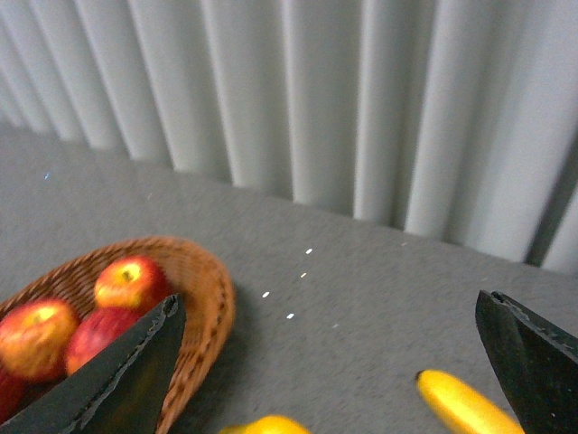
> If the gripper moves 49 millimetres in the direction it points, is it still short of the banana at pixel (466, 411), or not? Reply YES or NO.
YES
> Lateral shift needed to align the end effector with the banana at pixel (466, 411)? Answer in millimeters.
right 127
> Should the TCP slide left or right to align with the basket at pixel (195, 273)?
left
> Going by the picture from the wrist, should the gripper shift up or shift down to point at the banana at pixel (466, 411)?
down
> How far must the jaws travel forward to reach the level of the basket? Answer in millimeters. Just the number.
239
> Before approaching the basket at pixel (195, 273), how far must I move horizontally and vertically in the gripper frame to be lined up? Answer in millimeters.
left 113 / down 179
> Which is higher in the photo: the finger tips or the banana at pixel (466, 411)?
the finger tips
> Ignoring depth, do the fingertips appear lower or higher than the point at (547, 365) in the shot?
higher
